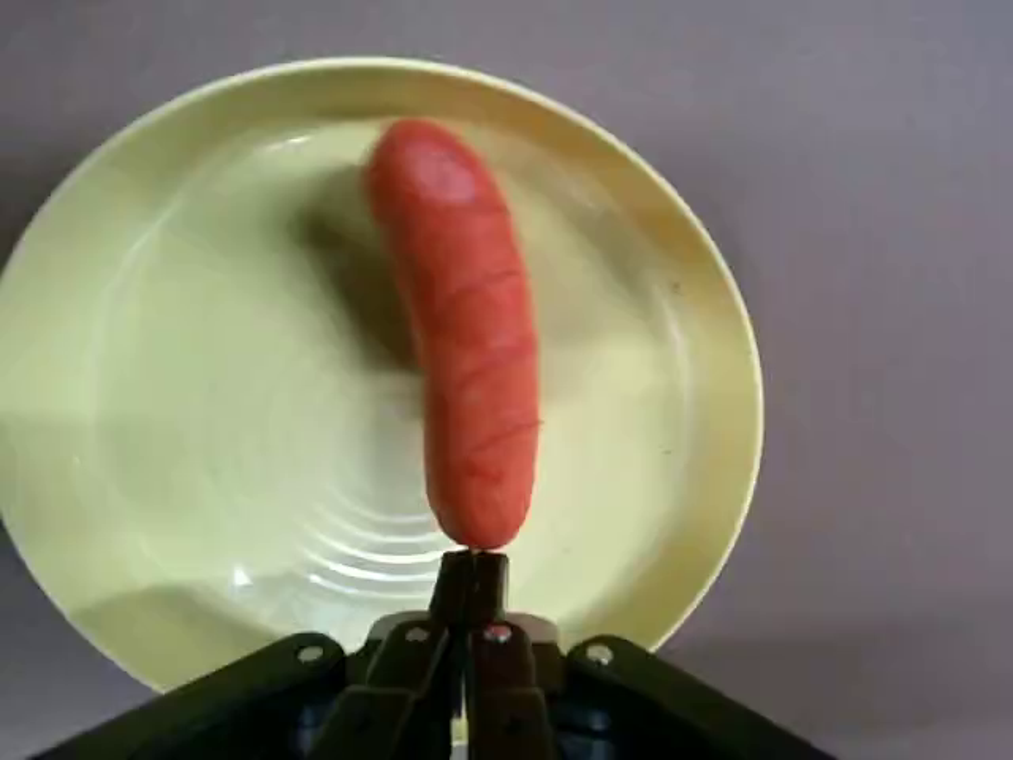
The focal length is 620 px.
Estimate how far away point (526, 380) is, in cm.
13.4
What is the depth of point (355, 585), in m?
0.177
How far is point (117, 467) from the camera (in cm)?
15.4
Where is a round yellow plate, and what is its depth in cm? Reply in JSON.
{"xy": [212, 497], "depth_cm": 16.3}
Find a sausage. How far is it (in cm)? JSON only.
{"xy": [437, 205], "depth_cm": 12.2}
